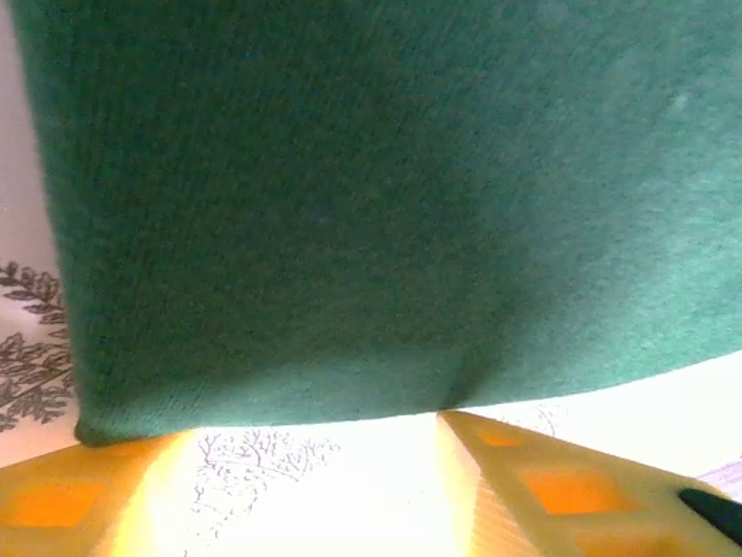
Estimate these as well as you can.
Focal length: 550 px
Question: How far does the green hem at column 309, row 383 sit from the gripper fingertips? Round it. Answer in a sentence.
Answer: The separation between the fingertips and the green hem at column 309, row 383 measures 1 centimetre.

